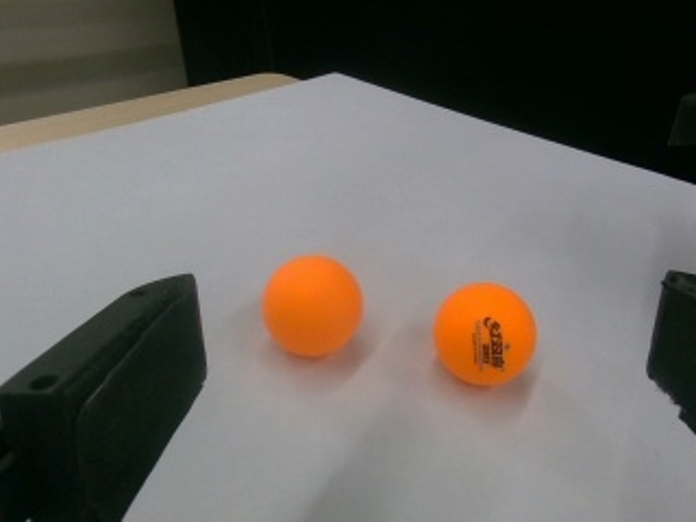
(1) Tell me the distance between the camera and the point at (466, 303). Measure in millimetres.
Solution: 175 millimeters
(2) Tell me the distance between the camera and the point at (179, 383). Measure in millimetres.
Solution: 81 millimeters
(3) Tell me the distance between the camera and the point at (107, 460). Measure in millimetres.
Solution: 64 millimeters
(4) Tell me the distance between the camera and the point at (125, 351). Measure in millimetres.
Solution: 67 millimeters
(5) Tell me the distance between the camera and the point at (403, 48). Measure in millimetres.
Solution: 943 millimeters
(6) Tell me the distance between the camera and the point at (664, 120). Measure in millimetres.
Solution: 650 millimeters
